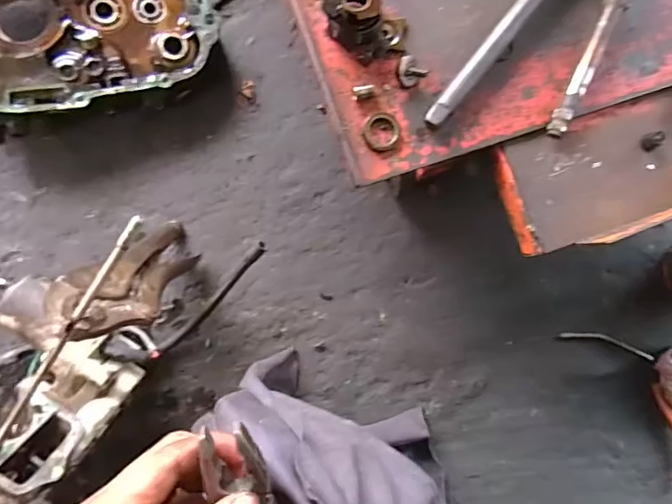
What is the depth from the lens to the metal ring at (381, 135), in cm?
35.5
